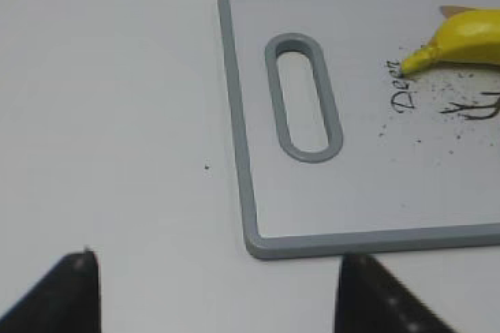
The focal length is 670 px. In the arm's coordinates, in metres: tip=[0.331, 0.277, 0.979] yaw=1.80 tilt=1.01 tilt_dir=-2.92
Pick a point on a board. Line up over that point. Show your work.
Board: at (243, 120)
Where the gripper would land: below the image
Error right in the image ≈ 0.022 m
Error up in the image ≈ 0.217 m
Image right, in the arm's axes = (cos(yaw), sin(yaw)) = (cos(1.80), sin(1.80)) = (-0.227, 0.974)
Image up, in the arm's axes = (-sin(yaw), cos(yaw)) = (-0.974, -0.227)
Move = error right · image right + error up · image up = 0.022 · (-0.227, 0.974) + 0.217 · (-0.974, -0.227) = (-0.216, -0.028) m
Target = tip + move = (0.331, 0.277) + (-0.216, -0.028) = (0.115, 0.249) m
Distance to move = √((-0.216)² + (-0.028)²) = 0.218 m
Already lined up (within 0.02 m)? 0.218 ≥ 0.02, so no
